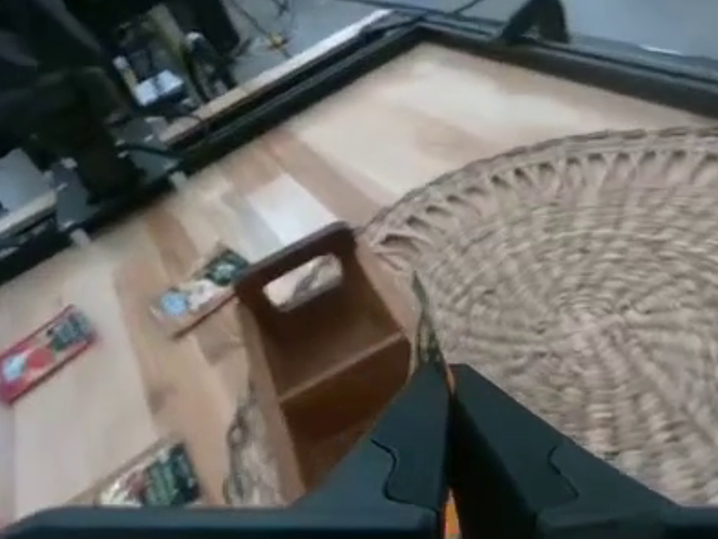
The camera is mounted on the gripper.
At what distance from the camera does the tray at (331, 344) appear? Answer in cm. No need to be exact. Just the number.
=> 33
Which is the more distant of the surface at (263, 41) and the surface at (649, 48)?
=> surface at (263, 41)
Which is closest to the camera between the surface at (483, 53) and the surface at (11, 77)?
=> surface at (11, 77)
camera to the surface at (178, 503) distance pls
Answer in cm. No need to be exact. Just the number.
=> 30
Looking at this photo, what's the depth of the surface at (15, 106)? Answer in cm. No need to be exact. Just the number.
=> 52
The surface at (472, 514): more than 6cm from the lens or not? Answer yes or no.
=> yes
